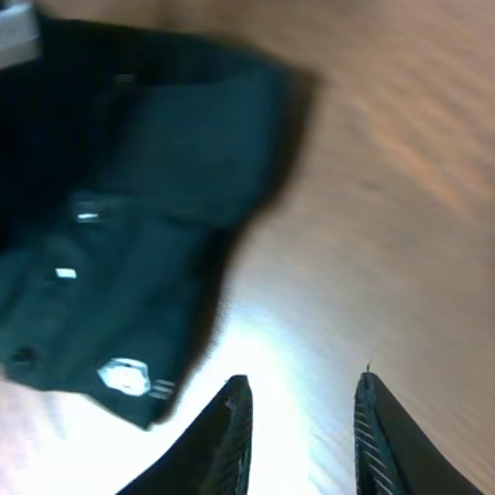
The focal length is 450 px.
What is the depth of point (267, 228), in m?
0.26
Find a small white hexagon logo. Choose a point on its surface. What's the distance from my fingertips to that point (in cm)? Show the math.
Where the fingertips would meet: pixel (302, 409), depth: about 9.5 cm
Small white hexagon logo: pixel (123, 373), depth: about 23.1 cm
Forward = object depth - fingertip depth = 23.1 - 9.5 = 13.6 cm
Right of the fingertips: about -9.4 cm
Down from the fingertips: about 3.2 cm
Straight-line distance = sqrt(forward^2 + right^2 + down^2) = sqrt(13.6^2 + (-9.4)^2 + 3.2^2) = 16.8 cm
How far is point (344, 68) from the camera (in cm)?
26.9
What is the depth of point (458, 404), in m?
0.22
